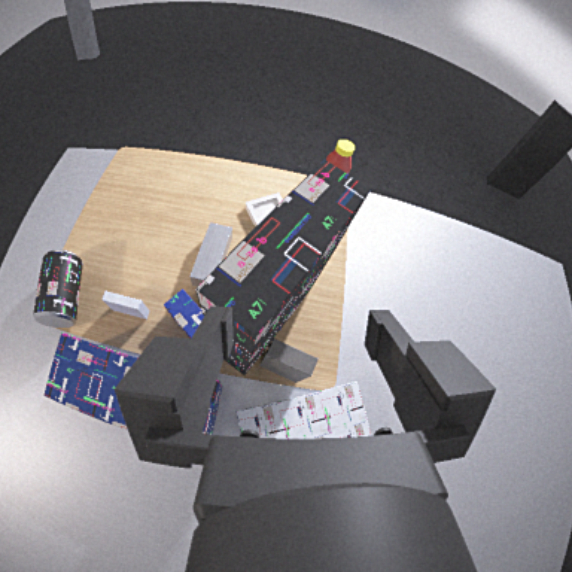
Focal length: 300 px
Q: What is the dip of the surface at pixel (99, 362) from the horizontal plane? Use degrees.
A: 0°.
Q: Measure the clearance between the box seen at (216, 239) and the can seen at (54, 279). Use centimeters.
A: 18.8 cm.
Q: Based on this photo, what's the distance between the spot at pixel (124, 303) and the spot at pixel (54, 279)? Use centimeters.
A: 12.3 cm.
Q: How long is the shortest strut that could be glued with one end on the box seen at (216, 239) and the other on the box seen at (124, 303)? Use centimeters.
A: 8.0 cm.
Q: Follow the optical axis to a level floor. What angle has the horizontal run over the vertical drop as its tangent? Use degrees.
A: 25°.
